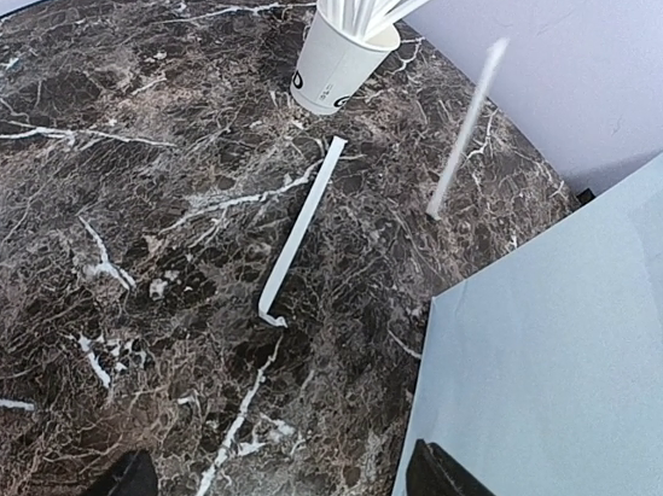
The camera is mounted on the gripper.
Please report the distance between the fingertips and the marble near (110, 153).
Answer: 11.9 in
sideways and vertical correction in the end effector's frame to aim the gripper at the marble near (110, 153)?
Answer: 5.6 in left, 1.2 in up
